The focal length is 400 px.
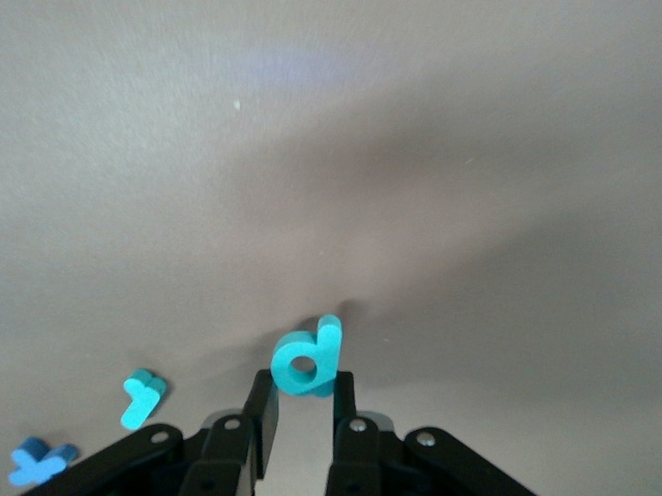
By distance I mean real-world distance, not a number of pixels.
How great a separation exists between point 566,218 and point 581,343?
0.057 meters

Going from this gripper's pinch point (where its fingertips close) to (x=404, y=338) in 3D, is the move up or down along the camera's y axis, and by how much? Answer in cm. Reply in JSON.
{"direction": "up", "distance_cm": 2.2}

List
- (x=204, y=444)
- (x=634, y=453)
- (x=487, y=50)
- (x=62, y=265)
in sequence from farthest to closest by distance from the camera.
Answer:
(x=634, y=453) > (x=62, y=265) > (x=487, y=50) > (x=204, y=444)

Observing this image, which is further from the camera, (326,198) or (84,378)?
(84,378)

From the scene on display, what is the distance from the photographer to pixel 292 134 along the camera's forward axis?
14.5 centimetres

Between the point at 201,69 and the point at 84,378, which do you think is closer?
the point at 201,69

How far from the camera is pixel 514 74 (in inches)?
5.43

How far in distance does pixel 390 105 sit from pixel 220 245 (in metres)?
0.083

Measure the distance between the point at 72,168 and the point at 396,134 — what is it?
12.1 cm

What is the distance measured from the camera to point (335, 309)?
0.166 metres

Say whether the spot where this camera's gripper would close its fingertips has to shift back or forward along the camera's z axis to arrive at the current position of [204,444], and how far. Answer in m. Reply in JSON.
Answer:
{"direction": "back", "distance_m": 0.049}

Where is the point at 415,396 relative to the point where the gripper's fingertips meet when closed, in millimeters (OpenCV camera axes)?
(47, 6, 15)

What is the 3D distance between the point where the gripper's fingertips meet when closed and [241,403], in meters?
0.036

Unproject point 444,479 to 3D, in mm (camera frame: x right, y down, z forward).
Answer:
(27, 56, 96)

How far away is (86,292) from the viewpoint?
16.4 cm

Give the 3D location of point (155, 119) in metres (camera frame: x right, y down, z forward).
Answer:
(-0.064, -0.047, 0.143)

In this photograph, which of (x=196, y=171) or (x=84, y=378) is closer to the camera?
(x=196, y=171)

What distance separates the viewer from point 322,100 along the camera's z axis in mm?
141

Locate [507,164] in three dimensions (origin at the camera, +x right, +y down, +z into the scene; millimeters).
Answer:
(64, -31, 147)

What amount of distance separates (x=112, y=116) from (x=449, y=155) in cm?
12.3

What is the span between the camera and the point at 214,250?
15.8cm

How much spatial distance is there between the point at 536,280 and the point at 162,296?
153 millimetres

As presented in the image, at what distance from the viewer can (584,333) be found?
0.553 feet

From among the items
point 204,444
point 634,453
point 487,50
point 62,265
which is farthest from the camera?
point 634,453

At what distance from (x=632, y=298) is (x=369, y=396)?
0.385 ft

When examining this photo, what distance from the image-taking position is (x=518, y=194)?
0.151 metres

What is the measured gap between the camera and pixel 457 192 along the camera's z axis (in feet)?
0.494
